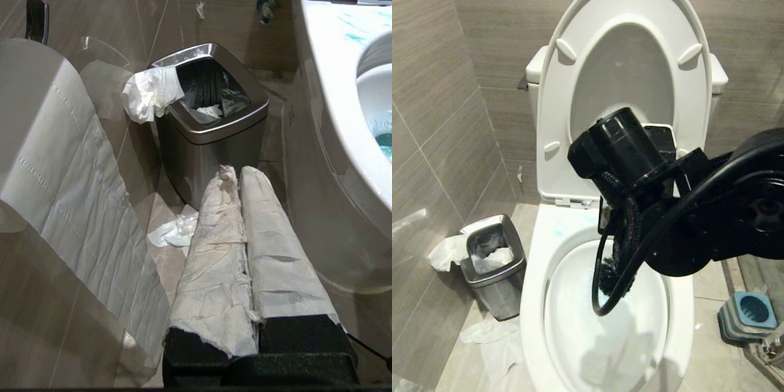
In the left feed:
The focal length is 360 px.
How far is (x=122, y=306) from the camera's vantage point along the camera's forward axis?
37.3 cm

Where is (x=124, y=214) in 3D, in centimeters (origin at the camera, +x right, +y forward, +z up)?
(-7.0, 34.5, -1.8)

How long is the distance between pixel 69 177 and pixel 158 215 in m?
0.64

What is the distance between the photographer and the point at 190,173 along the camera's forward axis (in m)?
0.72

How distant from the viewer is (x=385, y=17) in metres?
0.56

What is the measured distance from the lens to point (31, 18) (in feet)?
0.73

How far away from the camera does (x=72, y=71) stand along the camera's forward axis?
0.22 metres

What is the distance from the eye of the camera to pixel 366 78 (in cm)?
58.6

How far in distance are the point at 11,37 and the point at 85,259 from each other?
20.0cm

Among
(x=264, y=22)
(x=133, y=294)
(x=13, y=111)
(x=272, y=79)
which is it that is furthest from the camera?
(x=272, y=79)

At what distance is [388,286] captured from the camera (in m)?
0.74

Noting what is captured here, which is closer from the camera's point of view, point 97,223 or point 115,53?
point 97,223

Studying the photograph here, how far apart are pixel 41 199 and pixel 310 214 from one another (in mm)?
646

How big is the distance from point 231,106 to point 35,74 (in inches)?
22.63

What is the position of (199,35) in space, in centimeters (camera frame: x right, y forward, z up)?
(0.9, 106.4, 48.1)

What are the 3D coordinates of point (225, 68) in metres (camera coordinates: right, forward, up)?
(0.058, 0.701, 0.252)

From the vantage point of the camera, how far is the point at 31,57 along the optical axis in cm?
20.8

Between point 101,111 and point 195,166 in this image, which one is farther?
point 195,166

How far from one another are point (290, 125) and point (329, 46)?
0.39 metres

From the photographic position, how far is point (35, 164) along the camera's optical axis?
196mm

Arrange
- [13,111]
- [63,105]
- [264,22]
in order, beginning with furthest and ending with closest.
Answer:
[264,22]
[63,105]
[13,111]

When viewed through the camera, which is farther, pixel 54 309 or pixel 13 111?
pixel 54 309

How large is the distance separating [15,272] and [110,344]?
35.6cm
